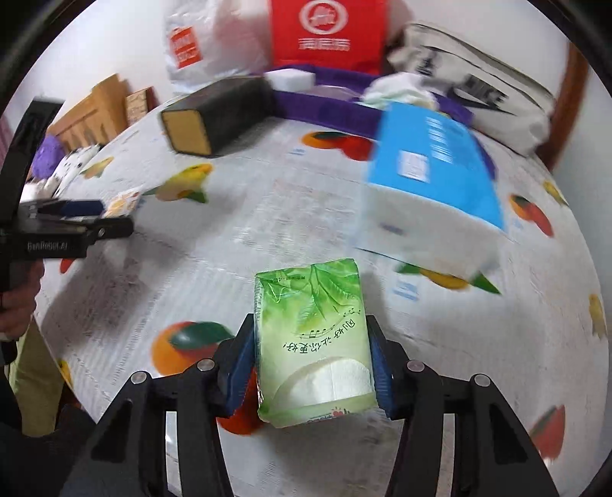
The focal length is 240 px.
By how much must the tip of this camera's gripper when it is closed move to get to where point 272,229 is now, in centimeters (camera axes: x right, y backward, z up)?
(-2.8, -3.5, 5.8)

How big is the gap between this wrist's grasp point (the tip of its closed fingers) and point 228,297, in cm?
5.3

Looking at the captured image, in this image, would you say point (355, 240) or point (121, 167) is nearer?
point (355, 240)

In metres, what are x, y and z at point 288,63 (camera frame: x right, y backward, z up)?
(-0.048, -0.370, 0.418)

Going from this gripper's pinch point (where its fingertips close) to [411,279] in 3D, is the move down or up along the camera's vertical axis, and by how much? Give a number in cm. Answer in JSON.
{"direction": "up", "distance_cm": 2.4}

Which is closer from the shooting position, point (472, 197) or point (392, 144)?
point (472, 197)

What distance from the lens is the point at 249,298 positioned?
13.5 centimetres

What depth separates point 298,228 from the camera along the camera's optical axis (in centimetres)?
16.5

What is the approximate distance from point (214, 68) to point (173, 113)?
284 millimetres

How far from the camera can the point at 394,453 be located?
0.084m

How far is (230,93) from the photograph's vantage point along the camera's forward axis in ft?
0.654

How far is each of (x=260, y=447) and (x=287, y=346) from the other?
5.9 centimetres

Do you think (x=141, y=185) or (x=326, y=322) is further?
(x=141, y=185)

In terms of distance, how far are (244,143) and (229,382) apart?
246 millimetres

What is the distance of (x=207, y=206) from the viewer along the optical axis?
180mm

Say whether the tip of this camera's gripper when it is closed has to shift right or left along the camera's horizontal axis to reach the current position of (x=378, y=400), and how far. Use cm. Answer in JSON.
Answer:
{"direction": "right", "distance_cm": 2.5}

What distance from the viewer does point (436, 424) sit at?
47 millimetres

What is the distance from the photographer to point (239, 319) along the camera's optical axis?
12.8cm

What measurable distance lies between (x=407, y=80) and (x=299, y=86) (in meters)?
0.166

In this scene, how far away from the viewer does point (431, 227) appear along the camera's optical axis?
0.117m

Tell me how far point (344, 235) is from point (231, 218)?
86mm

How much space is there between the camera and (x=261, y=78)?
8.96 inches

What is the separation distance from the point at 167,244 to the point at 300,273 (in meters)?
0.116

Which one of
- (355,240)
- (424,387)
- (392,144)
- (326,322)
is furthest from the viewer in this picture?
(355,240)

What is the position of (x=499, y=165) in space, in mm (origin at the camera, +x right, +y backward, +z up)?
(270, -237, 135)

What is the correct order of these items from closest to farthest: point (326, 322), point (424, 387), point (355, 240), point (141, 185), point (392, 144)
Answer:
point (424, 387)
point (326, 322)
point (392, 144)
point (355, 240)
point (141, 185)

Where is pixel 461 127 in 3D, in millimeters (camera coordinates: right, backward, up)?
(141, -161, 124)
